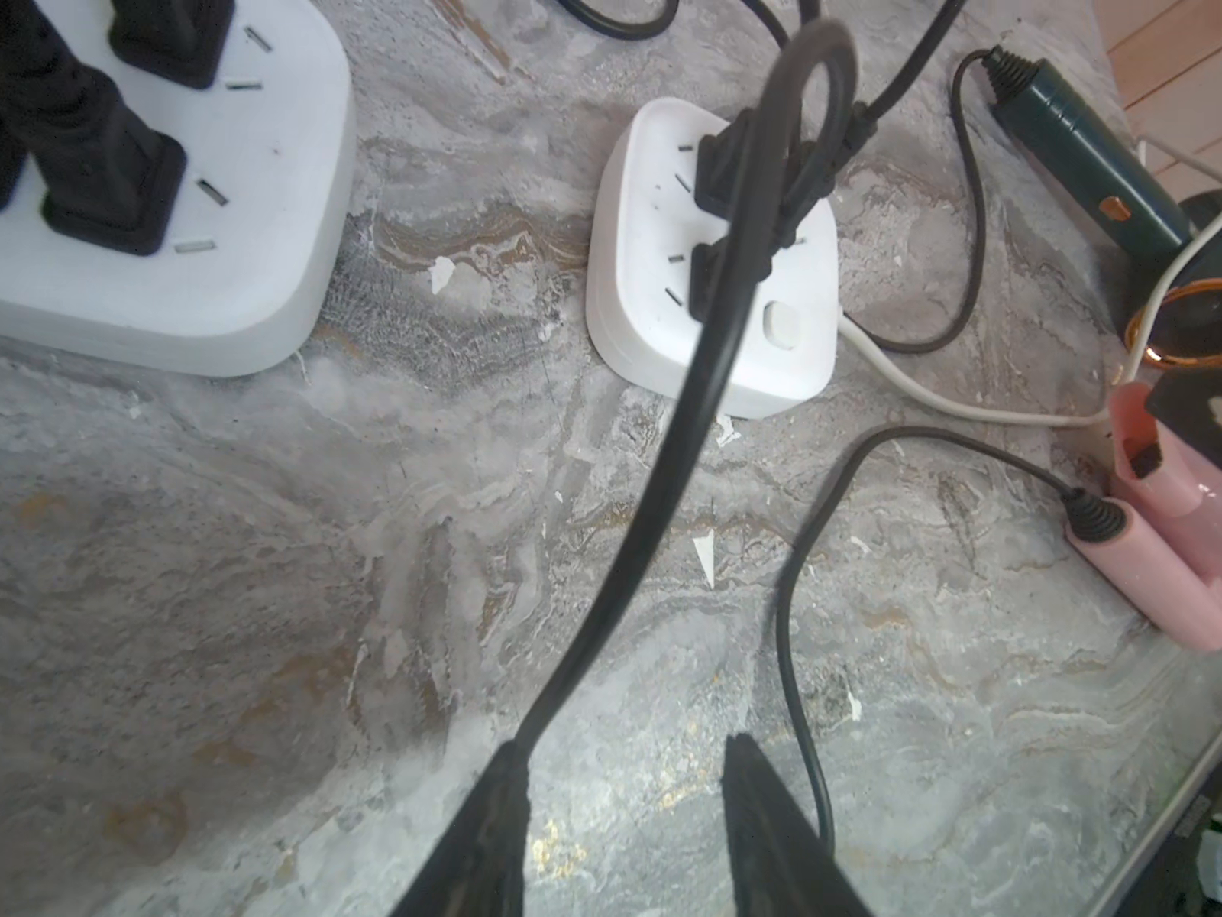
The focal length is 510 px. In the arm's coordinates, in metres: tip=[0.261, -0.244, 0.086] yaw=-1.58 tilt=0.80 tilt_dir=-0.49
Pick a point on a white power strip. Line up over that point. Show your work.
White power strip: at (209, 307)
Where the gripper would land: (527, 694)
Error right in the image: about -0.083 m
Error up in the image: about 0.086 m
Image right, in the arm's axes = (cos(yaw), sin(yaw)) = (cos(-1.58), sin(-1.58)) = (-0.009, -1.000)
Image up, in the arm's axes = (-sin(yaw), cos(yaw)) = (1.000, -0.009)
Move = error right * image right + error up * image up = -0.083 * (-0.009, -1.000) + 0.086 * (1.000, -0.009) = (0.087, 0.082) m
Target = tip + move = (0.261, -0.244) + (0.087, 0.082) = (0.348, -0.162) m
Distance to move = sqrt(0.087^2 + 0.082^2) = 0.120 m
Lined up to begin with (within 0.02 m)? 0.120 >= 0.02, so no
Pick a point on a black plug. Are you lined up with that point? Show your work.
Black plug: at (113, 166)
Where the gripper would land: (527, 694)
Error right in the image: about -0.098 m
Error up in the image: about 0.104 m
Image right, in the arm's axes = (cos(yaw), sin(yaw)) = (cos(-1.58), sin(-1.58)) = (-0.009, -1.000)
Image up, in the arm's axes = (-sin(yaw), cos(yaw)) = (1.000, -0.009)
Move = error right * image right + error up * image up = -0.098 * (-0.009, -1.000) + 0.104 * (1.000, -0.009) = (0.105, 0.097) m
Target = tip + move = (0.261, -0.244) + (0.105, 0.097) = (0.366, -0.147) m
Distance to move = sqrt(0.105^2 + 0.097^2) = 0.143 m
Lined up (within 0.02 m)? 0.143 >= 0.02, so no
